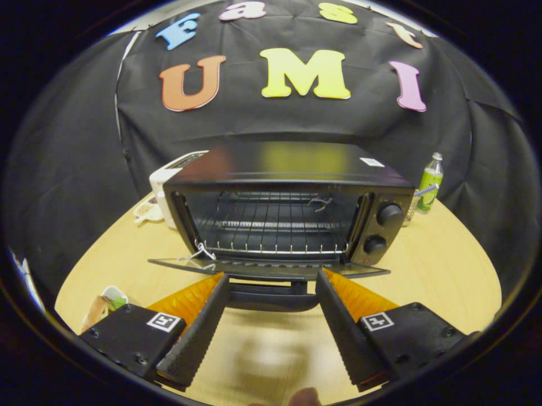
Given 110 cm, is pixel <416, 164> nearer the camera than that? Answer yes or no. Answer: yes
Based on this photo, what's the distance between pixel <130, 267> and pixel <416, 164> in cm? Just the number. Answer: 110.7
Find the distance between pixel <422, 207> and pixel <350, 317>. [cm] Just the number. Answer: 51.7
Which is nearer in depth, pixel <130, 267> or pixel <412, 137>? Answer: pixel <130, 267>
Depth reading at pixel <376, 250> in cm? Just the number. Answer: 22.3
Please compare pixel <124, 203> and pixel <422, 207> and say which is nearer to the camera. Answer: pixel <422, 207>
